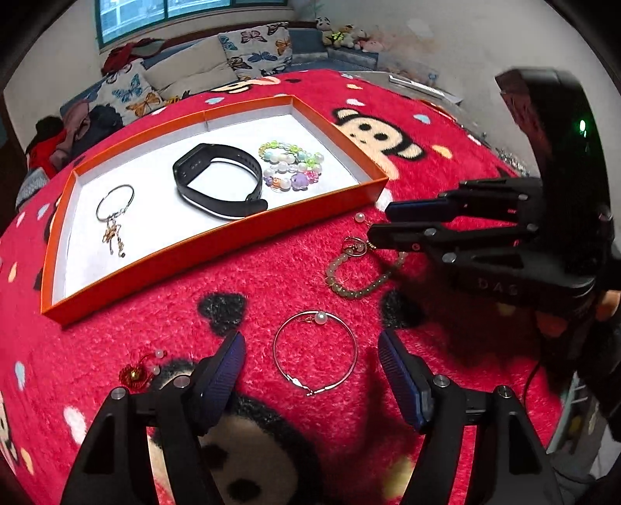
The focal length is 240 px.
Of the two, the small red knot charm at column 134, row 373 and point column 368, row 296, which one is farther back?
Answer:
That would be point column 368, row 296.
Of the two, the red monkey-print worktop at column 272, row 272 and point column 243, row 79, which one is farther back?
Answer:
That would be point column 243, row 79.
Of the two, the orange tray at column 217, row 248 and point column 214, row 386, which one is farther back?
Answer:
That would be the orange tray at column 217, row 248.
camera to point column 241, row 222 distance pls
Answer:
It's about 14.0 cm away.
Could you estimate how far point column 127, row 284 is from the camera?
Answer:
12.6 cm, roughly.
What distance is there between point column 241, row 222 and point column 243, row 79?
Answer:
~176.9 cm
